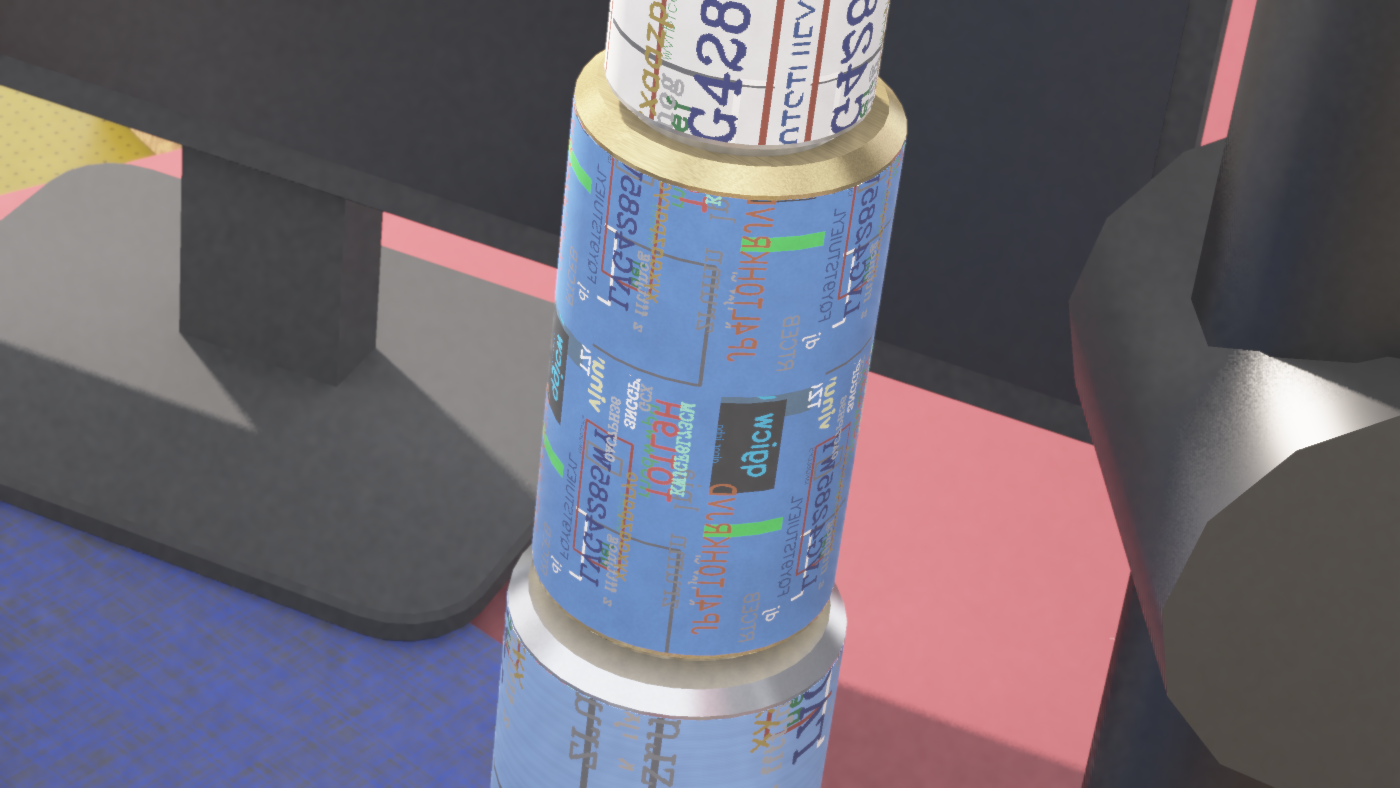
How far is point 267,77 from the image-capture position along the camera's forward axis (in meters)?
0.927

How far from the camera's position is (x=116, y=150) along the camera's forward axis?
2.848 metres

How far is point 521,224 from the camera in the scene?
917 mm

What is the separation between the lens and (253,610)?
0.914 meters

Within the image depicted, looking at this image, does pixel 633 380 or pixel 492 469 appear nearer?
pixel 633 380

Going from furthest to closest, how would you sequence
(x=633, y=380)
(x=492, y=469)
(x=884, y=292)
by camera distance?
1. (x=492, y=469)
2. (x=884, y=292)
3. (x=633, y=380)

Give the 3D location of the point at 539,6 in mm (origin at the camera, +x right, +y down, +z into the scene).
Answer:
(-43, -104, 877)

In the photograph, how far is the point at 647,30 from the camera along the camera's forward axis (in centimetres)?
61.0

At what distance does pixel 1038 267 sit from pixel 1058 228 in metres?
0.014

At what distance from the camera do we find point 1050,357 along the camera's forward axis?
866 millimetres

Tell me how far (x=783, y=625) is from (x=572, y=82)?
244 mm

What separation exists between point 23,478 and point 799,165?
38.7 cm

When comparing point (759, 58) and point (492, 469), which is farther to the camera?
point (492, 469)

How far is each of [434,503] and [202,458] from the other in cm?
7.0

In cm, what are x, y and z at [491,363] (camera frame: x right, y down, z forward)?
(-6.4, -0.9, 100.8)

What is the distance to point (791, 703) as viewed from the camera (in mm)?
689

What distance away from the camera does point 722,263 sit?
626mm

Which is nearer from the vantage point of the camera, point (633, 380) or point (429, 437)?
point (633, 380)

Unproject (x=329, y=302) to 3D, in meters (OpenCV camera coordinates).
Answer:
(-0.110, -0.027, 0.973)

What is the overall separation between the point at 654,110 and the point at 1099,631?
37.4cm

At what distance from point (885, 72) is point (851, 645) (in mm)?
178

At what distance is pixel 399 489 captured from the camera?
0.950 m

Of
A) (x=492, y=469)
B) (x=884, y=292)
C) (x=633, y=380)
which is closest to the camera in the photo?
(x=633, y=380)
